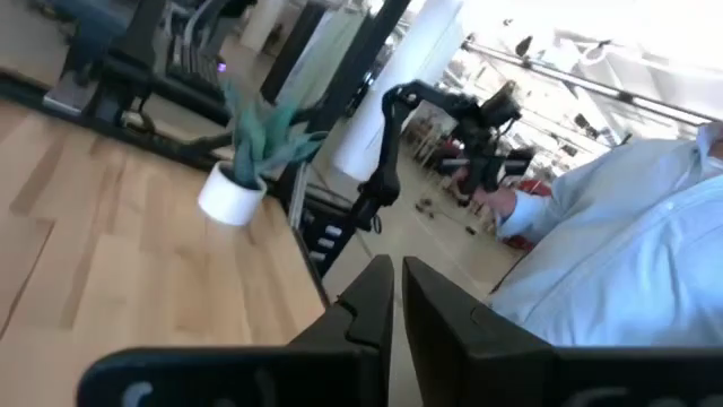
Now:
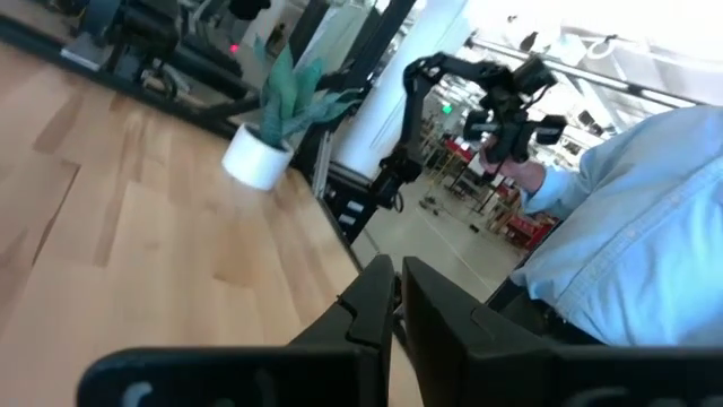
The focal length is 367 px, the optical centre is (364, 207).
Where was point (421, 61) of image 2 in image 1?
[399, 89]
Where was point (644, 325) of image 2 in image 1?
hidden
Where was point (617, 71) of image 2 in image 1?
[611, 76]
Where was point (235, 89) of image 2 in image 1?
[219, 116]
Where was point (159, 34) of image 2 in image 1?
[137, 80]
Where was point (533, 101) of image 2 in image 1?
[501, 133]
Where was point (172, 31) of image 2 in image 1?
[150, 75]
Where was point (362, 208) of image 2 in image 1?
[340, 232]
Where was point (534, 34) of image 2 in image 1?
[529, 38]
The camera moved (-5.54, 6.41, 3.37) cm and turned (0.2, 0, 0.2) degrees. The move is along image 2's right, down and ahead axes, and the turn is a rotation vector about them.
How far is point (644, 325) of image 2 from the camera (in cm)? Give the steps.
Match in image 1: hidden, so can't triangulate
Depth by eye ≈ 55.7 cm
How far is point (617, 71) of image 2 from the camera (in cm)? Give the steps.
Match in image 1: (611, 76)
Lens distortion: small
Corrected for the turn = (611, 76) rotated by (-0.2, 0, -0.2) degrees = (610, 77)
Disparity in x = 610 - 617 = -7 px, too small to triangulate
Depth by eye ≈ 392.8 cm
